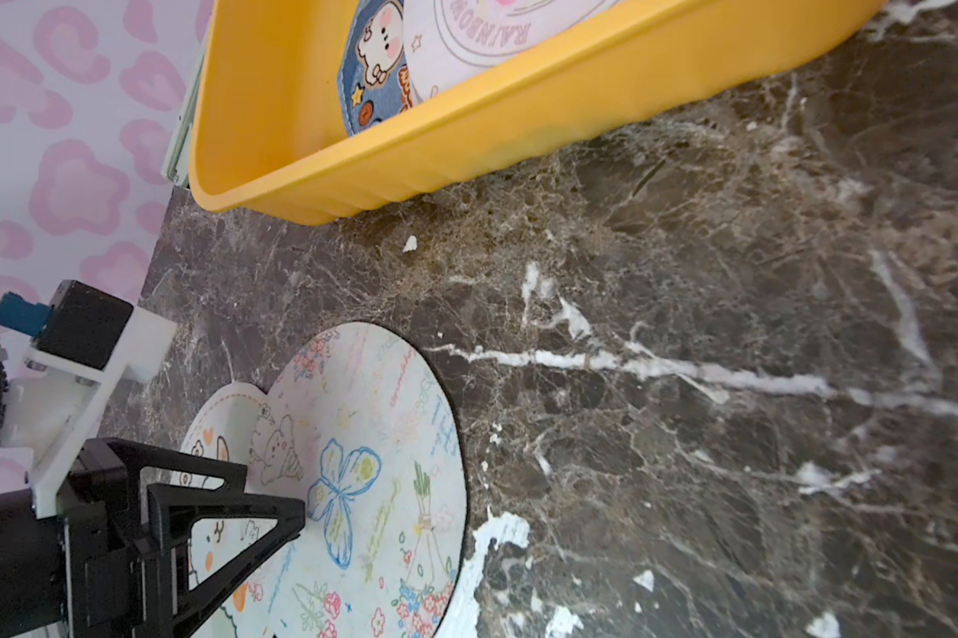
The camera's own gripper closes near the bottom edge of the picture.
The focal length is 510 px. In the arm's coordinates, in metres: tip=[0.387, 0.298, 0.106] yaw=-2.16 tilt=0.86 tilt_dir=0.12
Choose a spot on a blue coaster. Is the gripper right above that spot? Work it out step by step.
Blue coaster: at (376, 94)
Going straight down, the gripper lands at: (676, 534)
Error right in the image ≈ -0.167 m
Error up in the image ≈ 0.212 m
Image right, in the arm's axes = (cos(yaw), sin(yaw)) = (cos(-2.16), sin(-2.16)) = (-0.556, -0.831)
Image up, in the arm's axes = (-sin(yaw), cos(yaw)) = (0.831, -0.556)
Move = error right × image right + error up × image up = -0.167 × (-0.556, -0.831) + 0.212 × (0.831, -0.556) = (0.269, 0.021) m
New position = tip + move = (0.387, 0.298) + (0.269, 0.021) = (0.656, 0.319) m
Length of the move = √(0.269² + 0.021²) = 0.270 m
Lined up (within 0.02 m)? 0.270 ≥ 0.02, so no
